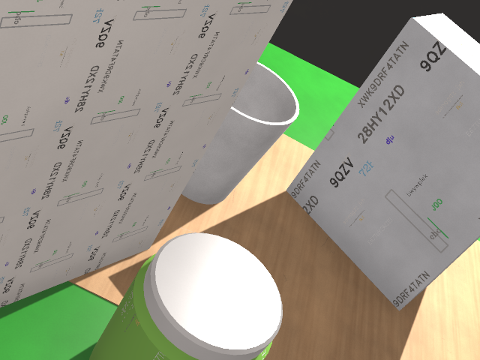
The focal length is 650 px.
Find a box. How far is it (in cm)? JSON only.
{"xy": [403, 162], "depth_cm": 55.7}
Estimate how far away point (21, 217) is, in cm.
35.7
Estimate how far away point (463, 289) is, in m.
0.668
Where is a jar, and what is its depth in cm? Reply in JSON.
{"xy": [195, 305], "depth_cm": 34.8}
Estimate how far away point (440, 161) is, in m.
0.535
